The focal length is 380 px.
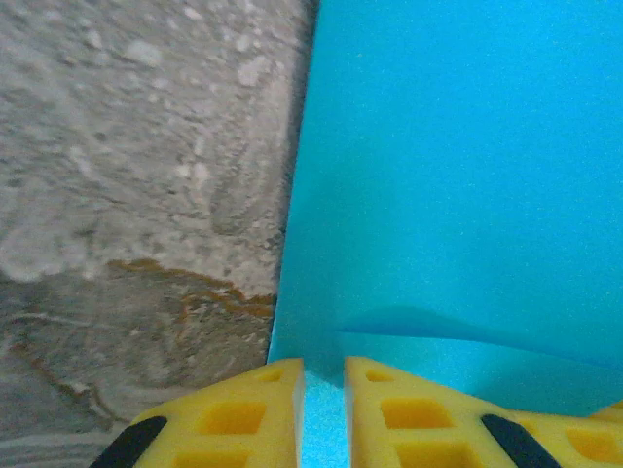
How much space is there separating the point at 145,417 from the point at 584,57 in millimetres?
113

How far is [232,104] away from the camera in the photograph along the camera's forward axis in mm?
61

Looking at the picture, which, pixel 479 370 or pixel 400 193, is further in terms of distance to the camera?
pixel 479 370

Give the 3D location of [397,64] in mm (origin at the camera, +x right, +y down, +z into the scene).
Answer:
(15, -31, 70)

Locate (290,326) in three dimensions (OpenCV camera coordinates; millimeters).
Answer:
(-6, 20, 85)

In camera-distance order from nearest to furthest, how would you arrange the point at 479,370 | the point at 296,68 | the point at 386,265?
1. the point at 296,68
2. the point at 386,265
3. the point at 479,370

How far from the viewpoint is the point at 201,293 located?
0.235 feet

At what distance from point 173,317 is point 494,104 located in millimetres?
78

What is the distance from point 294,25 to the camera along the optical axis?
0.061 m

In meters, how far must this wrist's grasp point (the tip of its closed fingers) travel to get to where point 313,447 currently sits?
0.022

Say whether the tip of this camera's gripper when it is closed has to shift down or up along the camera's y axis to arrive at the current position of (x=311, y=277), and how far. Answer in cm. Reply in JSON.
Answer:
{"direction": "up", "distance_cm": 2.6}

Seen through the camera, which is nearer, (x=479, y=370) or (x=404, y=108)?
(x=404, y=108)

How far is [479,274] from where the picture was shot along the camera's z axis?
9.6 cm

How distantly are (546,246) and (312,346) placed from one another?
6.7 cm

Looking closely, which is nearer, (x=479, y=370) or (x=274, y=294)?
(x=274, y=294)

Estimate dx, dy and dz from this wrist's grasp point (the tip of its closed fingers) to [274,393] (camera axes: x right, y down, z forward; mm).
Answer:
(-9, -5, -22)

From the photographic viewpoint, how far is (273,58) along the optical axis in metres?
0.061

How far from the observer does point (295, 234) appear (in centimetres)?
7.7

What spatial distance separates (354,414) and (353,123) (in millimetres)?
53

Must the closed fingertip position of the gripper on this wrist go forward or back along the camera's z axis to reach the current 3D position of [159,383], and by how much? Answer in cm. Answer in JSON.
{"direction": "back", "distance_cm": 1.8}

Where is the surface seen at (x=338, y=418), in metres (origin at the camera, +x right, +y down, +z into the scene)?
(0.006, 0.048, 0.099)

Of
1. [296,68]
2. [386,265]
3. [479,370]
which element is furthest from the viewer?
[479,370]

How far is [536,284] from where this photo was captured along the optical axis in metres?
0.104

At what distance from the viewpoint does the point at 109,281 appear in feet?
0.203

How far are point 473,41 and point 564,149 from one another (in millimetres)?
37

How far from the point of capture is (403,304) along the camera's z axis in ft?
0.303

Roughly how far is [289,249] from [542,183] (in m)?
0.065
